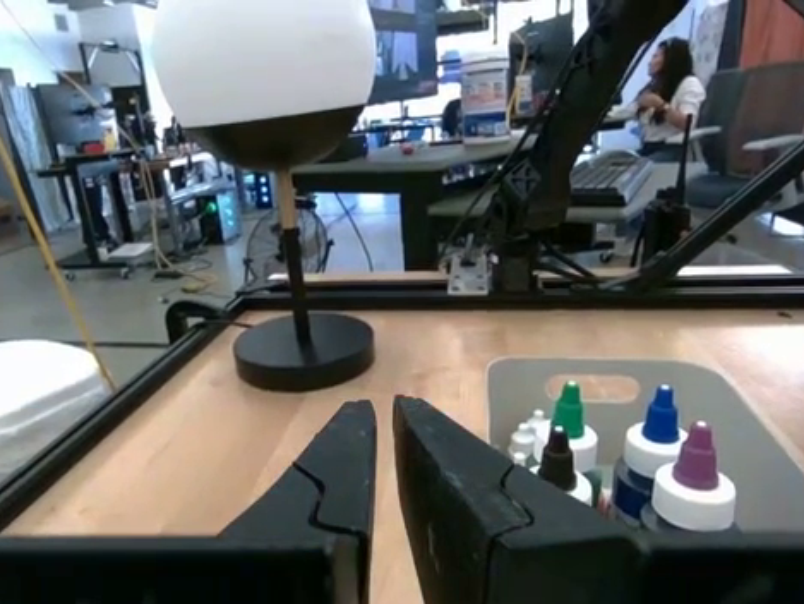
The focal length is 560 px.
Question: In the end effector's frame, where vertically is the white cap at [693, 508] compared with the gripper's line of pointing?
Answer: Move 9.2 cm down.

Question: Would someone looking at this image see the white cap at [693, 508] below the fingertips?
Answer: Yes.

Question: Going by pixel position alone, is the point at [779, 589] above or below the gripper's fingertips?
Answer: The point at [779, 589] appears below the gripper's fingertips in the picture.

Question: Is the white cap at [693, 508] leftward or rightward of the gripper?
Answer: Easy: right.

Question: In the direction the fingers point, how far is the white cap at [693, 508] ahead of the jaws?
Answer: 8.4 cm more.

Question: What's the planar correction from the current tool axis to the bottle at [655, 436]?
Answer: The offset is 14.0 cm to the right and 8.3 cm down.

